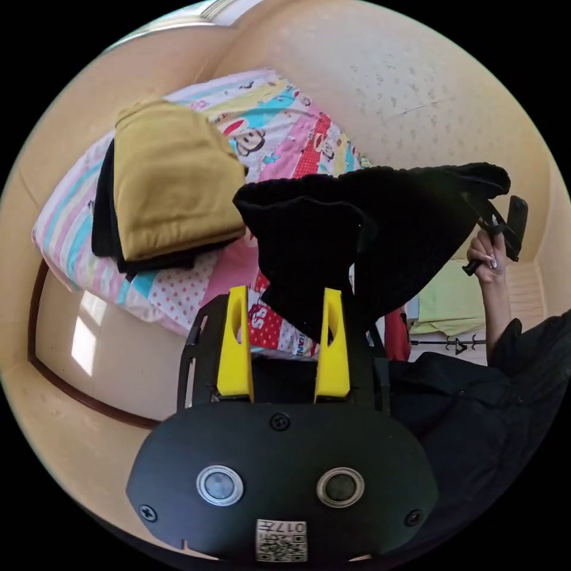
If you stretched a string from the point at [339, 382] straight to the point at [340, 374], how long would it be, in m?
That's roughly 0.004 m.
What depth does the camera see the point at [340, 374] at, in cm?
6.8 cm, roughly.
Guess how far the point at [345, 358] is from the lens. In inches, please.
About 2.9 in.
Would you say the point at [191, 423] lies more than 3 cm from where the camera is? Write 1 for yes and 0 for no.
1
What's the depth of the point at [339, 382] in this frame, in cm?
6.5 cm from the camera.
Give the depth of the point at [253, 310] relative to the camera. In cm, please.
It's 41.3 cm away.
